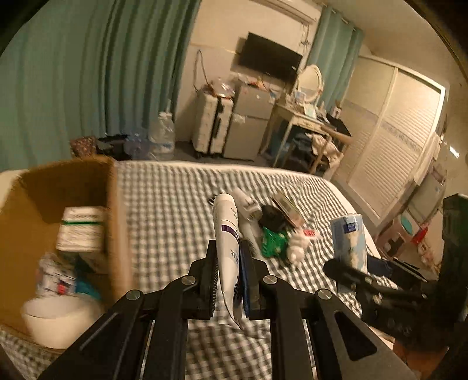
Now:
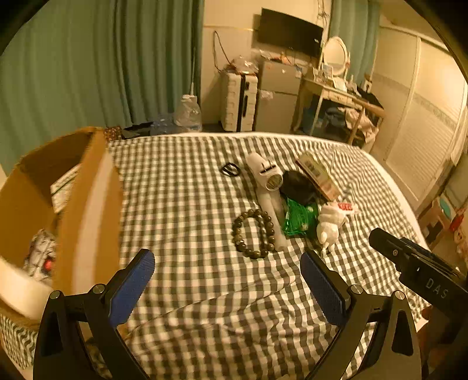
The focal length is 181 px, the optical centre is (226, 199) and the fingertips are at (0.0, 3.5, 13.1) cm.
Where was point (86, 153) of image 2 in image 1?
[111, 188]
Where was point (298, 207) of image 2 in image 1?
[272, 234]
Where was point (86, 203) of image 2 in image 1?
[118, 237]
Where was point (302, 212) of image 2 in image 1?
[275, 238]
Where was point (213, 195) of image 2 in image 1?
[205, 224]
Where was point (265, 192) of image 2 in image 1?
[246, 222]
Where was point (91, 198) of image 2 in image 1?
[120, 232]
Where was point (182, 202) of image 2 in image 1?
[179, 229]
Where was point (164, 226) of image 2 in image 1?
[166, 250]
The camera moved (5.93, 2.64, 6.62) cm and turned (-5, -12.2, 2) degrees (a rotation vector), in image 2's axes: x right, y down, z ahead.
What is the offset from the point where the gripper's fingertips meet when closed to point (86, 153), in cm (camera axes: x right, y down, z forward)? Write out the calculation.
Match in image 1: (111, 188)
Lens distortion: too large to triangulate
Depth ≈ 15.6 cm
Right of the camera ≈ -16.1 cm
Down from the camera ≈ -5.2 cm
From the fingertips = (right, down, depth) − fingertips = (-16.1, -5.2, 15.6) − (0.0, 3.5, 13.1) = (-16.1, -8.7, 2.5) cm
Between the fingers? no
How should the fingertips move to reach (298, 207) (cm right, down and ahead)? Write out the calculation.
Match in image 1: (272, 234)
Lens distortion: too large to triangulate
Depth ≈ 28.3 cm
Right of the camera ≈ 11.9 cm
Down from the camera ≈ 1.3 cm
From the fingertips = (right, down, depth) − fingertips = (11.9, 1.3, 28.3) − (0.0, 3.5, 13.1) = (11.9, -2.2, 15.2) cm
Between the fingers? no
